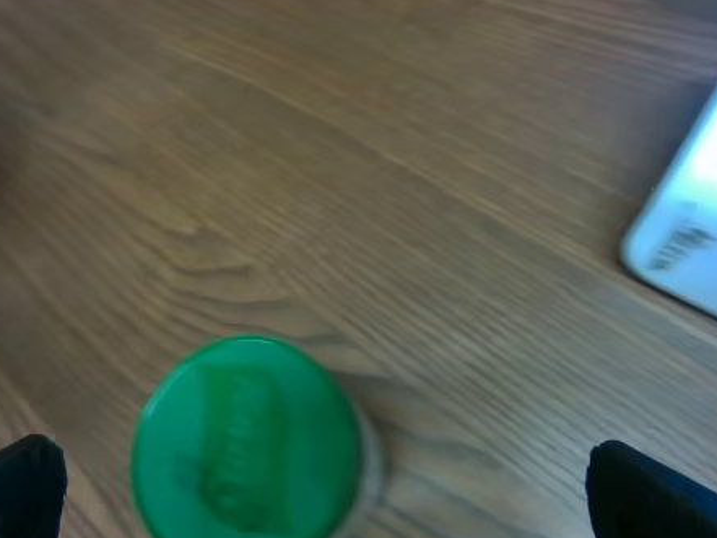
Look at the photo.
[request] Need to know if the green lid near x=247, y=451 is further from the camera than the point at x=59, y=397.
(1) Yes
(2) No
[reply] 2
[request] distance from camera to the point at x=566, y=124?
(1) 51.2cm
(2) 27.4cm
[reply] 2
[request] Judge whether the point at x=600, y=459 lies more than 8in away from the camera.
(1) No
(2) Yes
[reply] 1
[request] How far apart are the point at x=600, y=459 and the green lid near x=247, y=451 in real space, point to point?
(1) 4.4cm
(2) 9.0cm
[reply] 2
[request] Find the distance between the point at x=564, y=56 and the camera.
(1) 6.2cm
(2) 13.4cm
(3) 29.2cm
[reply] 3
